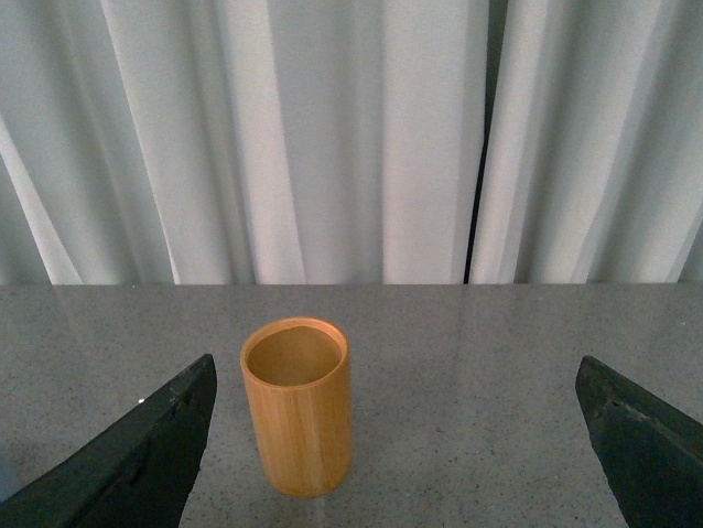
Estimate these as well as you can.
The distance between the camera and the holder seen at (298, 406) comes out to 30.3 cm.
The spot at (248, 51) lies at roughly 48.6 cm from the camera.
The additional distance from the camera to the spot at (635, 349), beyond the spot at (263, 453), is 16.6 cm.
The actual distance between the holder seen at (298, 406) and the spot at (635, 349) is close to 43.0 cm.
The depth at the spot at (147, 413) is 7.9 cm.
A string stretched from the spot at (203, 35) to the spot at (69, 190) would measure 27.3 cm.
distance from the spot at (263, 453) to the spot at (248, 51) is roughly 41.4 cm
